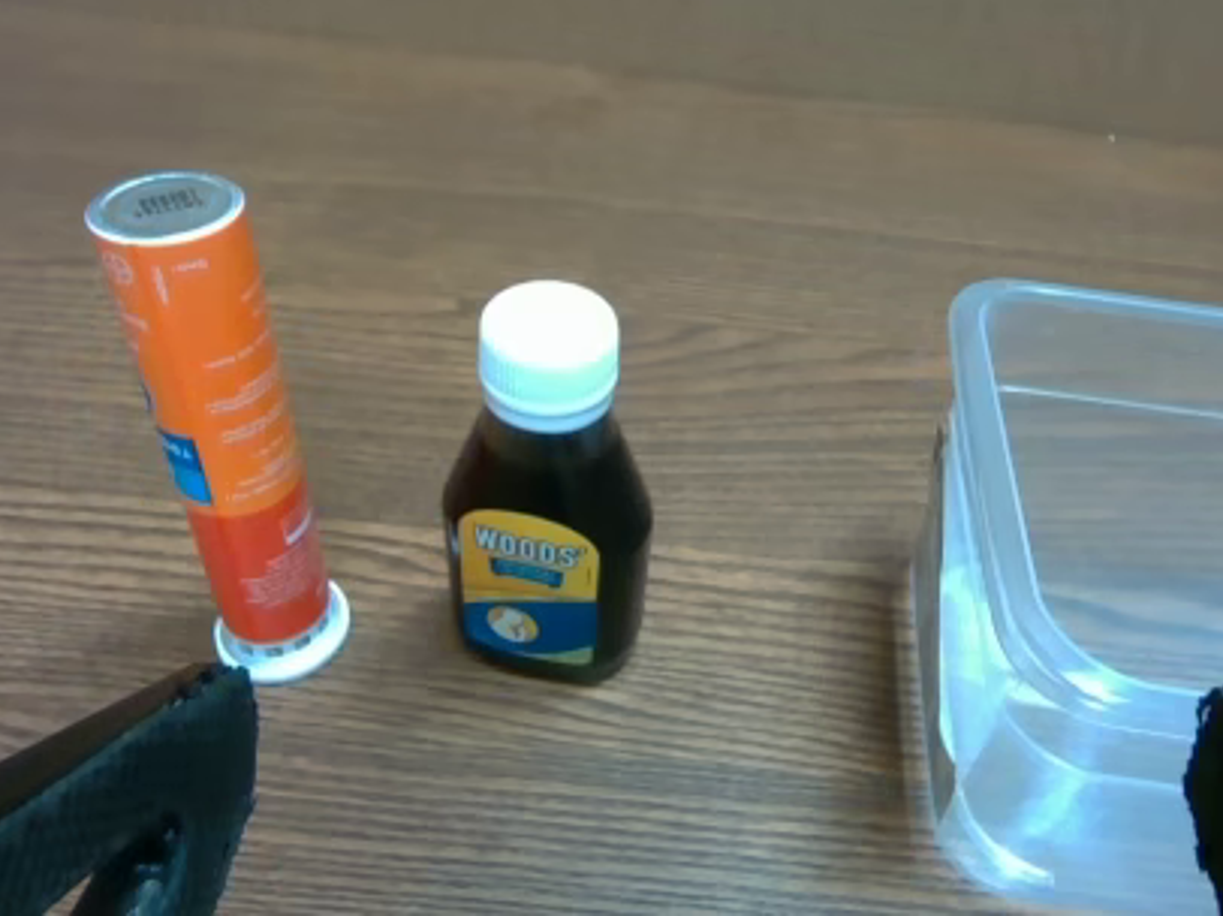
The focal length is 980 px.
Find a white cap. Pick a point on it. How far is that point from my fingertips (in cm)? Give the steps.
Where the fingertips would meet: at (709, 722), depth ≈ 9.5 cm
White cap: at (546, 363), depth ≈ 20.2 cm
Ahead = object depth − fingertip depth = 20.2 − 9.5 = 10.7 cm
Right of the fingertips ≈ -3.5 cm
Down from the fingertips ≈ -3.6 cm
Distance = √(ahead² + right² + down²) = √(10.7² + (-3.5)² + (-3.6)²) = 11.8 cm
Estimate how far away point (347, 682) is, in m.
0.260
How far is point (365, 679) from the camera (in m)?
0.261
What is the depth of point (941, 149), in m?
0.558
